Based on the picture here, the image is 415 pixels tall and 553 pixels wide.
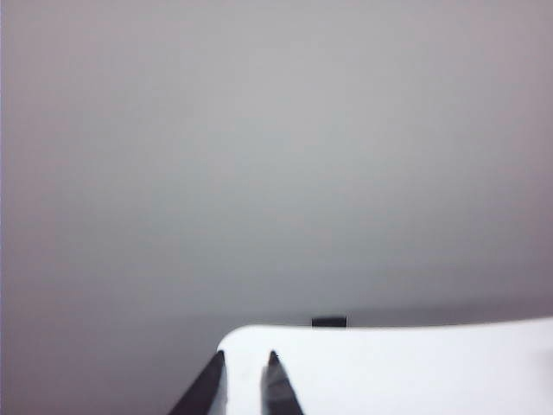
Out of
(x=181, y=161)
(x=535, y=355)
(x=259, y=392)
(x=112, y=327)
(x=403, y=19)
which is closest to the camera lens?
(x=259, y=392)

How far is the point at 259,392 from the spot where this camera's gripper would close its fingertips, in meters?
0.399

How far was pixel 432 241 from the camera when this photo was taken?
894 mm

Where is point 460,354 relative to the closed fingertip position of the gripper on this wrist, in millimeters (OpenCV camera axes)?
(235, 148, 408)

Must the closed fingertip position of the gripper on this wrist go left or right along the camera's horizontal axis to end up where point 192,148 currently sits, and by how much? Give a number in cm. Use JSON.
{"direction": "left", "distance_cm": 17.3}

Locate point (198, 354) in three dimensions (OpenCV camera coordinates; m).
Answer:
(-0.220, 0.377, 1.013)

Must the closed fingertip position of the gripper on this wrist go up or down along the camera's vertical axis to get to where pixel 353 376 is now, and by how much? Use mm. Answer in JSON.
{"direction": "down", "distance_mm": 165}

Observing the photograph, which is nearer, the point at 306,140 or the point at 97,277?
the point at 306,140

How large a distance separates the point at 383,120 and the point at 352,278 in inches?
14.77

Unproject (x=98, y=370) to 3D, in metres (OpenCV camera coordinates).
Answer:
(-0.479, 0.419, 1.021)

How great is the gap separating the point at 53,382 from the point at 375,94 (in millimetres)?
1072

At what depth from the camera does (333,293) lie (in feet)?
3.106

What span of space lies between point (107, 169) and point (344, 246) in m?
0.529

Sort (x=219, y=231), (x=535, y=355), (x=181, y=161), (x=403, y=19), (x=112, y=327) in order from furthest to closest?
1. (x=112, y=327)
2. (x=219, y=231)
3. (x=181, y=161)
4. (x=403, y=19)
5. (x=535, y=355)

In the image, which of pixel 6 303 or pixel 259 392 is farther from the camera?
pixel 6 303

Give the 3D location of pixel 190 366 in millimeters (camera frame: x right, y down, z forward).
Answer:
(-244, 412, 1029)

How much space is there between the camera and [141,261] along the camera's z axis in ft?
2.907

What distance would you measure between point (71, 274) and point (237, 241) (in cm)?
38.4

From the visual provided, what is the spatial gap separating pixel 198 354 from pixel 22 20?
31.88 inches

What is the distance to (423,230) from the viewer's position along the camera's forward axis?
0.881 metres

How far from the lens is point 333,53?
2.373ft

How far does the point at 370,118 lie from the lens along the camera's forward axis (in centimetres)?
77.5

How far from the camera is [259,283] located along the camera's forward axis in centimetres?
92.6

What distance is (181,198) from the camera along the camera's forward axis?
0.825 m

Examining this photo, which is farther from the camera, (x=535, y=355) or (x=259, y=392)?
(x=535, y=355)

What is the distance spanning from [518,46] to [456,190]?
294mm

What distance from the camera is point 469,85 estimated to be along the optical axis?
29.75 inches
